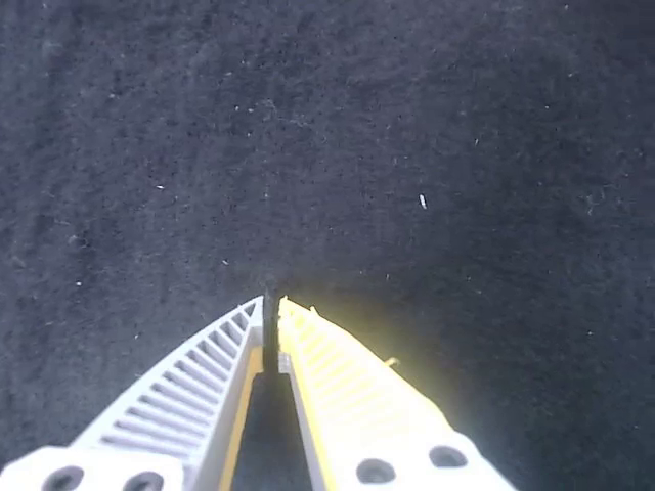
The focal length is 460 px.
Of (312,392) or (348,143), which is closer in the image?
(312,392)

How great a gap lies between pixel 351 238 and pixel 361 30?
62 millimetres

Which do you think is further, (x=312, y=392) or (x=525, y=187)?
(x=525, y=187)

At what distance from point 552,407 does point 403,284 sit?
0.054 m

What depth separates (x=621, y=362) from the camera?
0.444 ft

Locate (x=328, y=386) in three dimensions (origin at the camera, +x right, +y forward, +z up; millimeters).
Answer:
(2, 92, -29)

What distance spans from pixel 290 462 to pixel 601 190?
0.121m

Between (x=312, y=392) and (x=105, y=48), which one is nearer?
(x=312, y=392)

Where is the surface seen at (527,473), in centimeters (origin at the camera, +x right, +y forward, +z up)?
(6.0, 13.2, -6.6)

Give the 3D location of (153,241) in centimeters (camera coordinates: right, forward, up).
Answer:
(-4.7, 13.4, -0.1)

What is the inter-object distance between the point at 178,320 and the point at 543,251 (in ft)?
0.353

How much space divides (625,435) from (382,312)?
7.8cm

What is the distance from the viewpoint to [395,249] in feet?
0.446

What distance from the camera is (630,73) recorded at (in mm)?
143

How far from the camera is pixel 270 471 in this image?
0.130 metres

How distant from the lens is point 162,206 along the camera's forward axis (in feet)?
0.443

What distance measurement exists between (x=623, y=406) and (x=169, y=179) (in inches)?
5.79

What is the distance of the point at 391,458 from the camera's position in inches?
2.84

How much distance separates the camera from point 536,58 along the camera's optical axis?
0.464 ft

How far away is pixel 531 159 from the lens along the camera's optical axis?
13.8 centimetres

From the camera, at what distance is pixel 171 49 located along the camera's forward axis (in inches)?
5.43
